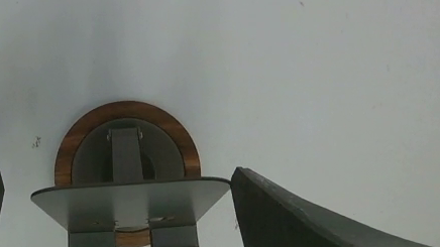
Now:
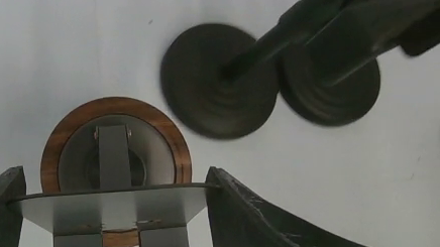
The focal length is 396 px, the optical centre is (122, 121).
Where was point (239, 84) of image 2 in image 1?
out of view
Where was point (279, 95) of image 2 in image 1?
out of view
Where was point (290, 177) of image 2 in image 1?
out of view
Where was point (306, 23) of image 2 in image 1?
out of view
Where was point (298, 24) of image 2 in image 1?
out of view
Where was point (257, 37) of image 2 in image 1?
out of view
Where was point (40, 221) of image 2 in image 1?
moved
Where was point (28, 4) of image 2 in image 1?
out of view
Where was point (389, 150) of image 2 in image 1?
out of view
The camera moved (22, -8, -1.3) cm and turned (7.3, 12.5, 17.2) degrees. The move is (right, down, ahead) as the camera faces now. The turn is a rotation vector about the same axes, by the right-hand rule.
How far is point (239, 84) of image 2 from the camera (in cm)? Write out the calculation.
Match in image 1: out of view, so can't triangulate
Estimated depth ≈ 35.4 cm
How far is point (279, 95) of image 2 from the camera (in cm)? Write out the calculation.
Match in image 1: out of view, so can't triangulate
Estimated depth ≈ 38.0 cm
